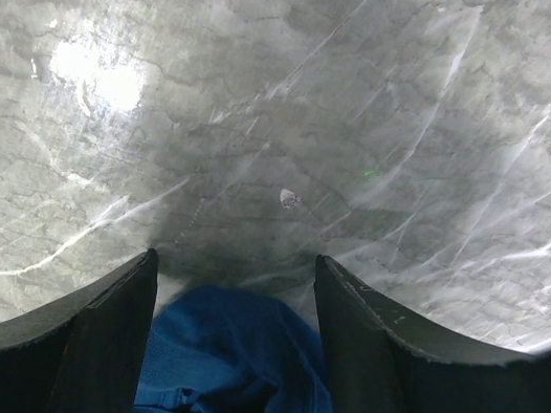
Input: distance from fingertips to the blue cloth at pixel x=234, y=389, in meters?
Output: approx 0.066 m
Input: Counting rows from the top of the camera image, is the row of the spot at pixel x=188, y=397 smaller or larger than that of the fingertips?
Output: larger
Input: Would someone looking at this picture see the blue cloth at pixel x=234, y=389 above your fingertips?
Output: no
